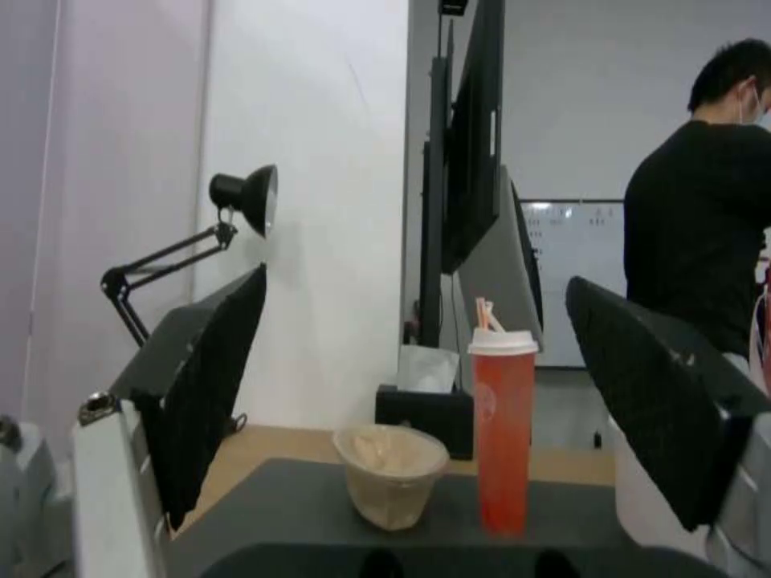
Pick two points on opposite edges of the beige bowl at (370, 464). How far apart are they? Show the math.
Actual size ~ 13.2 cm
Edge pixels: (335, 447), (430, 494)
Size in the image = sqrt((430 - 335)**2 + (494 - 447)**2) = 106 px
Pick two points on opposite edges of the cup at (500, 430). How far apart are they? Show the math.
Actual size ~ 6.8 cm
Edge pixels: (474, 429), (530, 433)
Size in the image = sqrt((530 - 474)**2 + (433 - 429)**2) = 56 px
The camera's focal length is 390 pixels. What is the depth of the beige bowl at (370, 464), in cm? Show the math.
Distance from the camera = focal length * actual size / size in the image = 390 * 13.2 / 106 = 48.6 cm
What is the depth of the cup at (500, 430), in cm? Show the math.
Distance from the camera = focal length * actual size / size in the image = 390 * 6.8 / 56 = 47.4 cm
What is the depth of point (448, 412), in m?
0.796
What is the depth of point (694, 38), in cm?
305.0
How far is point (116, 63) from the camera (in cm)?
101.3
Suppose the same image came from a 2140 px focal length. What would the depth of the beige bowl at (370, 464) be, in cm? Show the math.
Distance from the camera = focal length * actual size / size in the image = 2140 * 13.2 / 106 = 266.5 cm
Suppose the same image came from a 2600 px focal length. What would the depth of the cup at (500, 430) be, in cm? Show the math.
Distance from the camera = focal length * actual size / size in the image = 2600 * 6.8 / 56 = 315.7 cm
